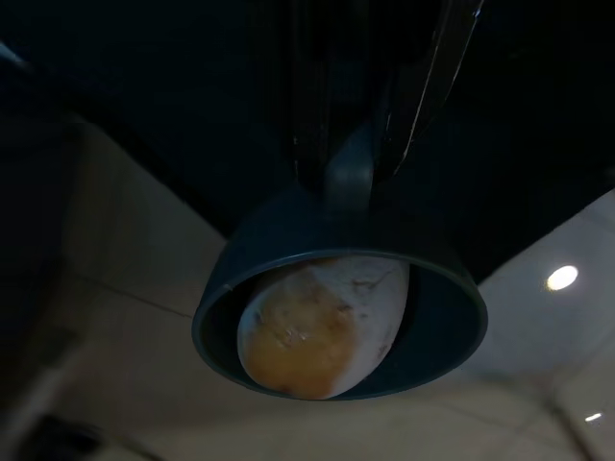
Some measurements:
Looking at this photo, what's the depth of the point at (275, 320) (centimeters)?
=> 11.5 centimeters
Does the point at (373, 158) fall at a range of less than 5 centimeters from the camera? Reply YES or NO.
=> NO
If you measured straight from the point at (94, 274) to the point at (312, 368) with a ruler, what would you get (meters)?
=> 0.926 meters
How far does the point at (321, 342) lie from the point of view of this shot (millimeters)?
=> 114 millimeters
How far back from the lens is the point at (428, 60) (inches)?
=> 2.5 inches
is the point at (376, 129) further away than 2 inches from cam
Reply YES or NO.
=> YES
